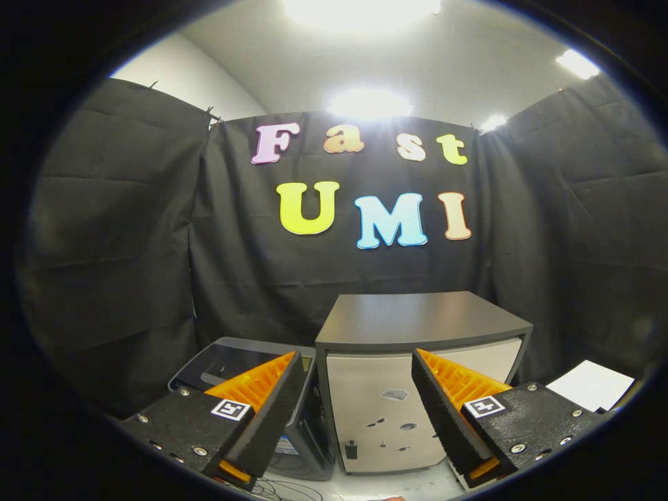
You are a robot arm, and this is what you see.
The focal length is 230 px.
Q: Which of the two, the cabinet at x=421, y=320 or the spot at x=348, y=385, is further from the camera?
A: The cabinet at x=421, y=320.
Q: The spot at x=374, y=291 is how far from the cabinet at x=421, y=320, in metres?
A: 0.734 m.
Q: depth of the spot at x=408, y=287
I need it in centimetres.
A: 106.9 cm.
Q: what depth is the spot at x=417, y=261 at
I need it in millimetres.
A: 1066 mm.
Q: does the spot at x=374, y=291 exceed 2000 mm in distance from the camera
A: Nope.
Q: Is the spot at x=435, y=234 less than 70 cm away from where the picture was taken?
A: Nope.
